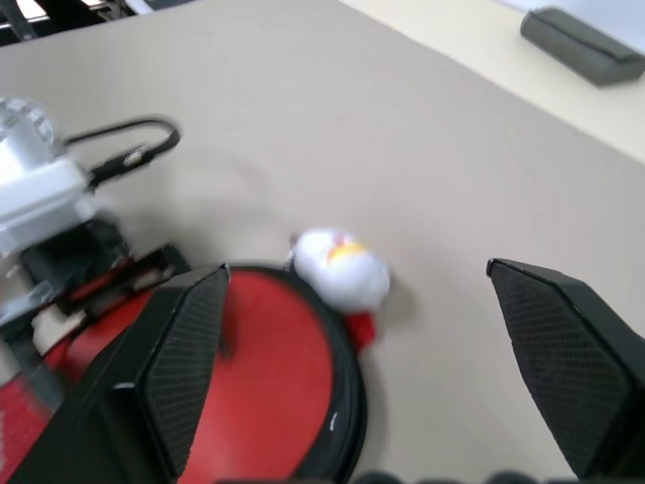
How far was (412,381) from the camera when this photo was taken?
23.6 cm

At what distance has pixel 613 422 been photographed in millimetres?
62

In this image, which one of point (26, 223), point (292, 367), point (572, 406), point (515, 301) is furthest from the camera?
point (292, 367)

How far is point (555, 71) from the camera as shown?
1.576 feet

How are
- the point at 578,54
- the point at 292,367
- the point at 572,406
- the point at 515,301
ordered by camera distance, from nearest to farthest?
the point at 572,406
the point at 515,301
the point at 292,367
the point at 578,54

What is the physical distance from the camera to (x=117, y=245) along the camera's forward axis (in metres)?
0.207

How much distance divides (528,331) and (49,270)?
0.672 feet

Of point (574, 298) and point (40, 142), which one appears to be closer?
point (574, 298)

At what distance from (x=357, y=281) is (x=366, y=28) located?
47.0 centimetres

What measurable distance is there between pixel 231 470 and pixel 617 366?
192mm

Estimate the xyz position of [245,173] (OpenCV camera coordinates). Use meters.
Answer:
(-0.065, -0.060, 0.355)

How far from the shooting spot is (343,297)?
0.244 metres

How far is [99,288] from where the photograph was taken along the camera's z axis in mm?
233

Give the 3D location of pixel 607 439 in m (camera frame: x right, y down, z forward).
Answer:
(0.047, 0.032, 0.064)

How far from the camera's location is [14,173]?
0.172 metres

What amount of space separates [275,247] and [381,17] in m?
0.457

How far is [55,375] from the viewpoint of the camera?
0.687 ft

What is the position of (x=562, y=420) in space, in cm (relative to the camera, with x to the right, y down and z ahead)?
(4.5, 3.3, 7.3)

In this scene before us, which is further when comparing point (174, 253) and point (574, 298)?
point (174, 253)

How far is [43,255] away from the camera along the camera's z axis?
0.627 ft

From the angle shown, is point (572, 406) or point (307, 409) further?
point (307, 409)

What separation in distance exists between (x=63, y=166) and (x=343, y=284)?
0.512 ft

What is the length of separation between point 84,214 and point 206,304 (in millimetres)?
142
